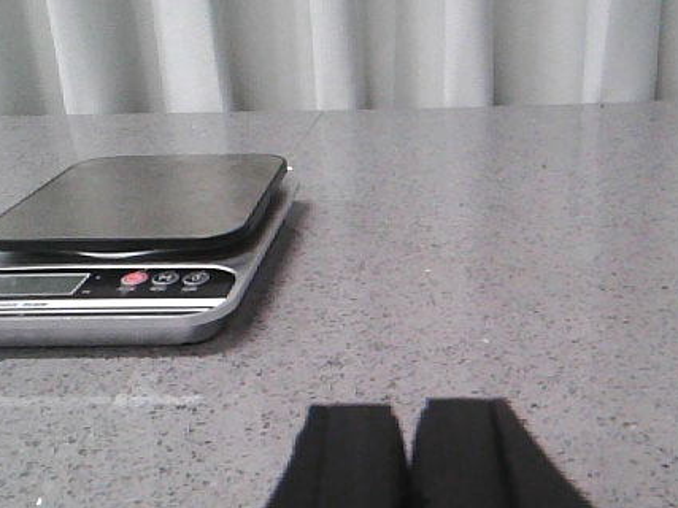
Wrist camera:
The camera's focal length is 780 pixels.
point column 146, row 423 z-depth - 12.0 inches
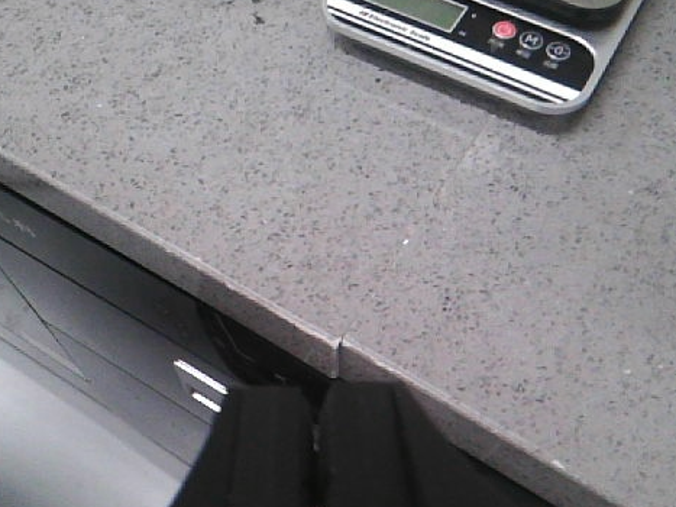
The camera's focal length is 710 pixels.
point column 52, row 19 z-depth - 15.8 inches
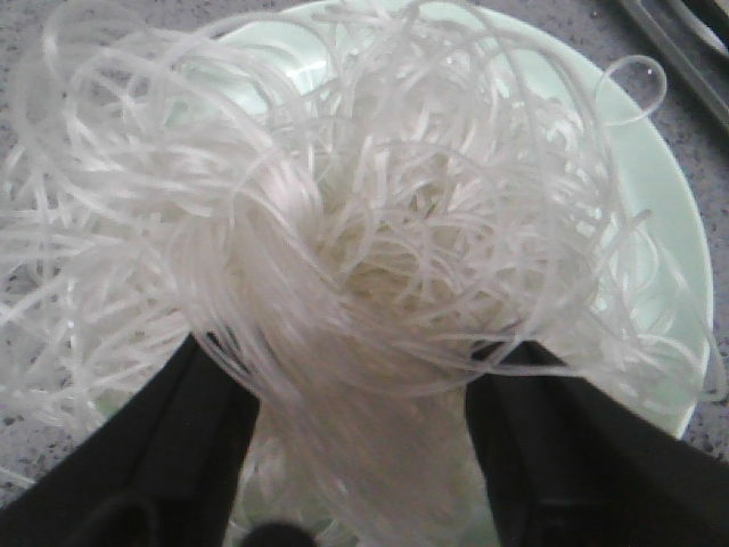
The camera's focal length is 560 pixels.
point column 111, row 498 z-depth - 2.7 inches
